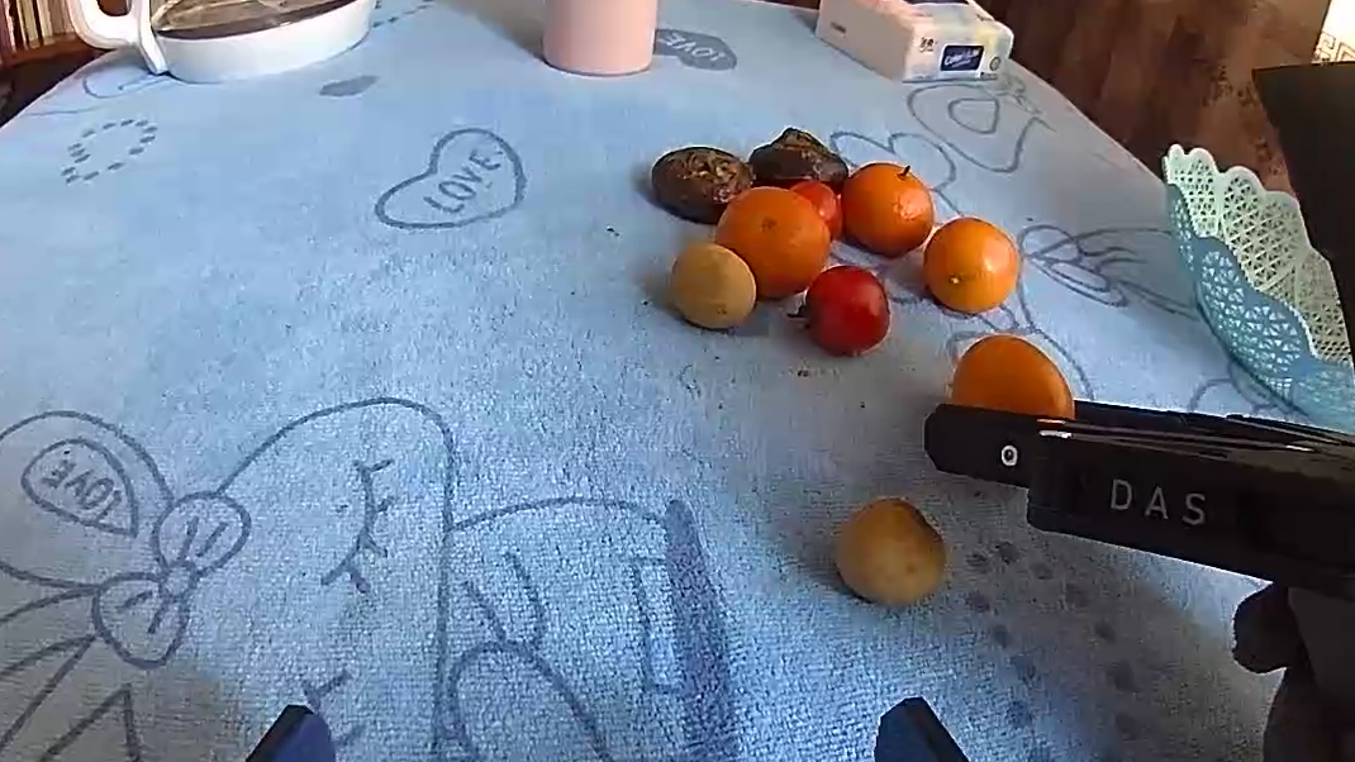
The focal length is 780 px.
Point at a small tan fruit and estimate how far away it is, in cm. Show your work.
Pixel: (889, 551)
Edges: (853, 592), (925, 520)
Span in the image = √((925 − 853)² + (592 − 520)²) = 102 px
True span ≈ 2.4 cm
Distance from the camera = focal length × true span / span in the image = 780 × 2.4 / 102 = 18.4 cm
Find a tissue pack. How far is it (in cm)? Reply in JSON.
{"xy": [917, 25], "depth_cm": 41.0}
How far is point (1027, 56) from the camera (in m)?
0.91
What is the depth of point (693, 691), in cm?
16.1
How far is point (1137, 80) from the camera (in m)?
0.74
